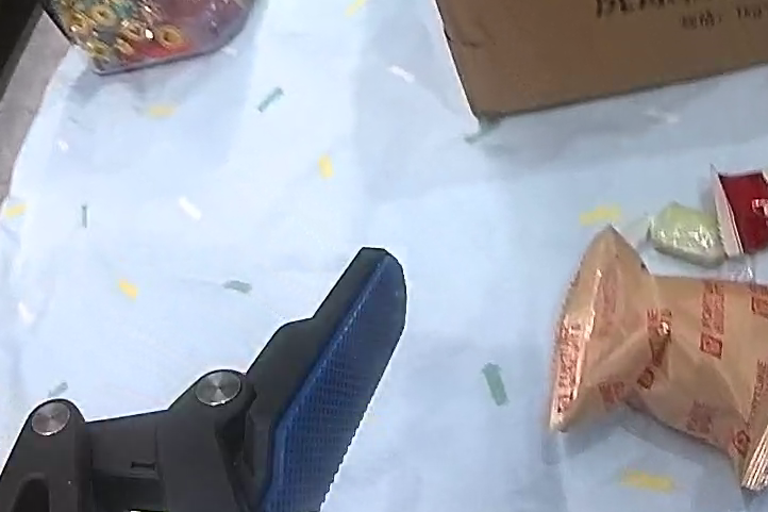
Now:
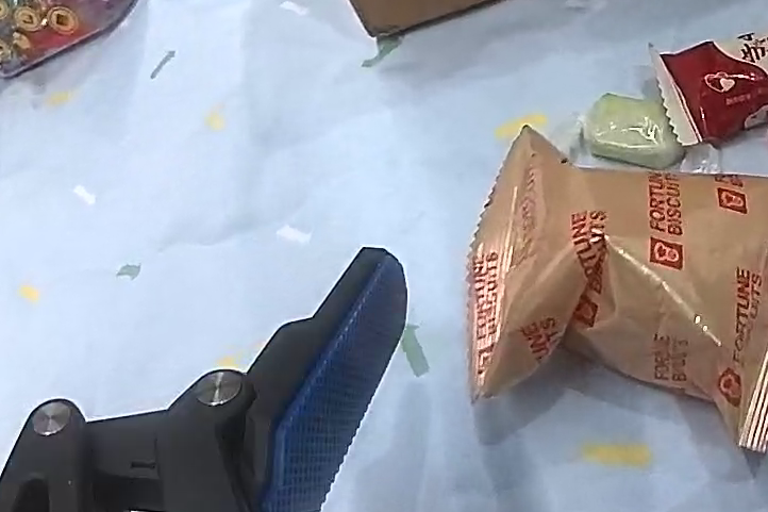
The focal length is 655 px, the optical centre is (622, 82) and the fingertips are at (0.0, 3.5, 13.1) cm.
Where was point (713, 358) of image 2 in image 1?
[732, 421]
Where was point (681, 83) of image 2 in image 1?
[732, 203]
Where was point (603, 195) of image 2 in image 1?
[669, 295]
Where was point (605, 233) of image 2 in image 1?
[670, 326]
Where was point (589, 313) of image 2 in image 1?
[648, 380]
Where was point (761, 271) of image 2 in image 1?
out of view
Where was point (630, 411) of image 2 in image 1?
[666, 452]
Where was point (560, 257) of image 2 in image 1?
[633, 338]
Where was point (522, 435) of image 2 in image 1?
[580, 461]
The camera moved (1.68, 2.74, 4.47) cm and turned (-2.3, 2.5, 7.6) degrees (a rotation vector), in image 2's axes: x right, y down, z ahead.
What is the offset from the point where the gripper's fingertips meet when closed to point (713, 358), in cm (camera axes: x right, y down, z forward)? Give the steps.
Match in image 1: (732, 421)
Lens distortion: too large to triangulate
Depth by eye ~ 11.7 cm
Right of the camera ~ 1.7 cm
Down from the camera ~ 5.3 cm
Offset = (right, down, depth) - fingertips = (1.7, 5.3, 11.7) - (0.0, 3.5, 13.1) = (1.7, 1.8, -1.4) cm
Is that point where the fingertips would close? maybe
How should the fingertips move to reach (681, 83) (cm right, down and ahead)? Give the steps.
Match in image 1: (732, 203)
Lens distortion: small
Without the rotation = (732, 203) rotated by (2.3, -2.5, -7.6) degrees = (715, 162)
Disparity in y = 162 - 83 = 79 px
Pixels from centre = 162 - 82 = 80 px
Depth = (focal length * move down - pixels from centre * move ahead) / disparity = (655 * 2.74 - 80 * 4.47) / 79 = (1794.7 - 357.6) / 79 = 1437.1 / 79 = 18.2 cm
Right of the camera = (x - centre x) * depth / focal length = (681 - 622) * 18.2 / 655 = 1.6 cm
Down from the camera = (y - centre y) * depth / focal length = (83 - 82) * 18.2 / 655 = 0.0 cm
Offset = (right, down, depth) - fingertips = (1.6, 0.0, 18.2) - (0.0, 3.5, 13.1) = (1.6, -3.5, 5.1) cm
Is that point where the fingertips would close? no
